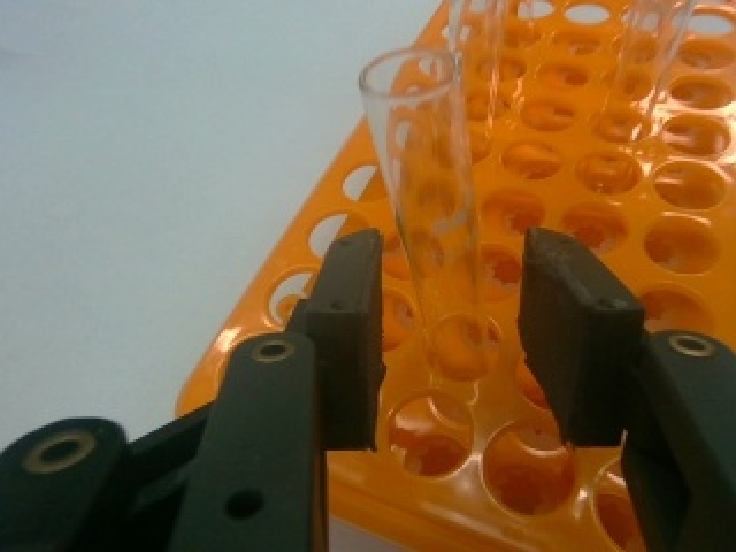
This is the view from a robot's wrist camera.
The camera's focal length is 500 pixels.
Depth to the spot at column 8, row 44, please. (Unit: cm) ~36.6 cm.
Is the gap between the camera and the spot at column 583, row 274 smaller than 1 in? No.
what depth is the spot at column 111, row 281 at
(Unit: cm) ~21.9 cm.
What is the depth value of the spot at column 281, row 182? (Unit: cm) ~23.7 cm.
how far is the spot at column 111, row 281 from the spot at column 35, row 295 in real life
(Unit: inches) ~1.3 in.
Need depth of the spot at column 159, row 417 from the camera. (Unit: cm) ~17.8 cm.
